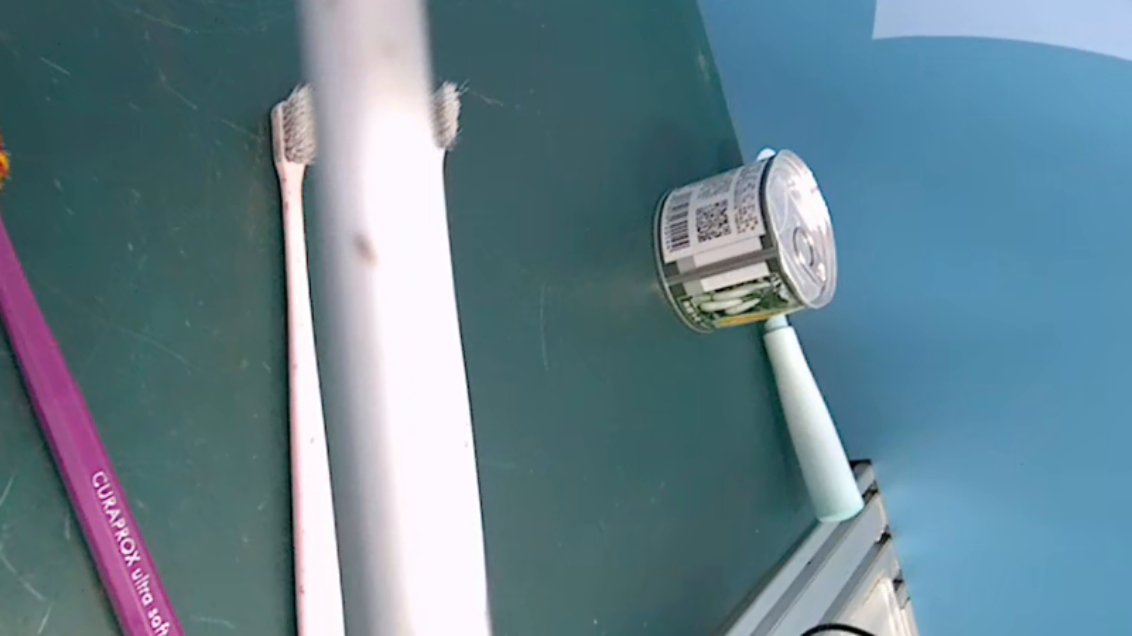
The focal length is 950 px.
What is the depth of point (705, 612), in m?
0.439
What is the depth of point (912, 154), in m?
0.558
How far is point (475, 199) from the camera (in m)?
0.373
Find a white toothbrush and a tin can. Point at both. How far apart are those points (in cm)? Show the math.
White toothbrush: at (318, 554), depth ≈ 27.7 cm
Tin can: at (742, 231), depth ≈ 44.3 cm
Offset across the image ≈ 19.8 cm
Depth offset = 44.3 − 27.7 = 16.6 cm
Total distance = √(offset across the image² + depth offset²) = √(19.8² + 16.6²) = 25.8 cm
